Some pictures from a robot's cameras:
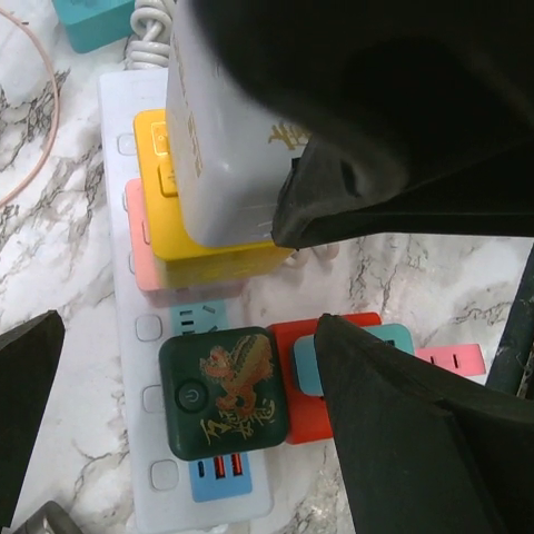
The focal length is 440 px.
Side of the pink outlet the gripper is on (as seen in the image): left
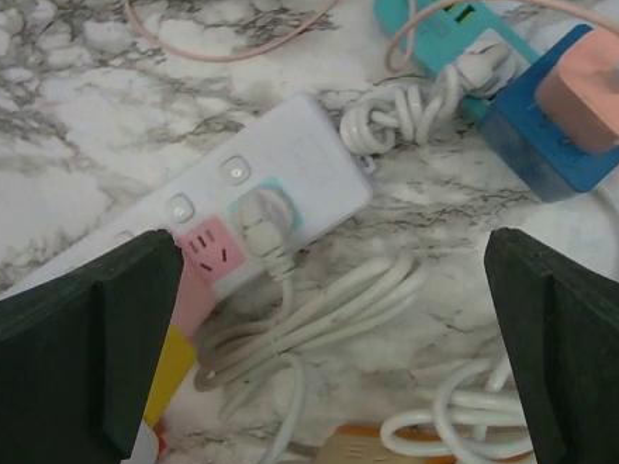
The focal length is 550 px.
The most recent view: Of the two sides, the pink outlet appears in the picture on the left.
